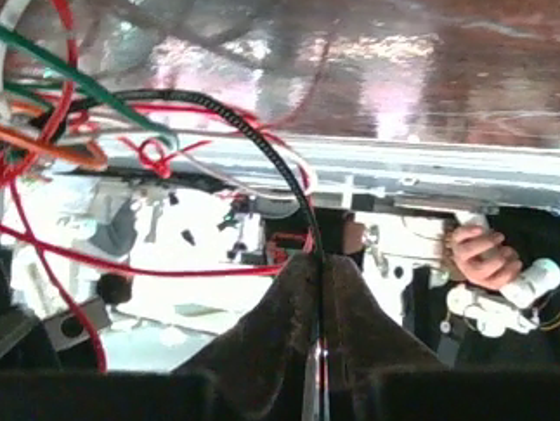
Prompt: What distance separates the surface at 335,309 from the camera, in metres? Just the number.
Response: 0.105

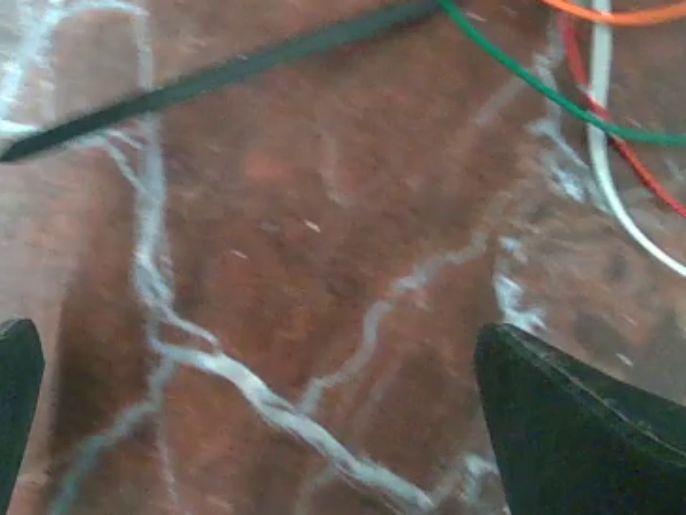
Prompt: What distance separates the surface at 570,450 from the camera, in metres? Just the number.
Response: 0.106

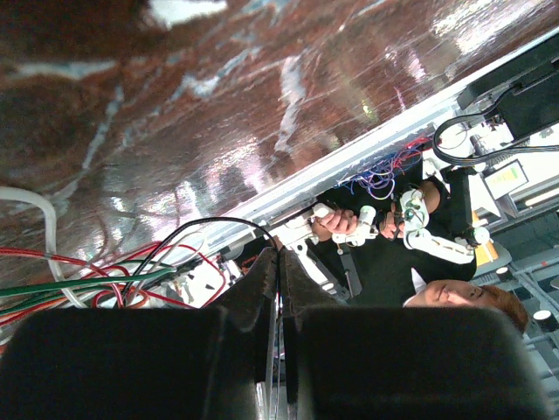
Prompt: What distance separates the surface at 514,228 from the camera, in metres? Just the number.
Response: 3.145

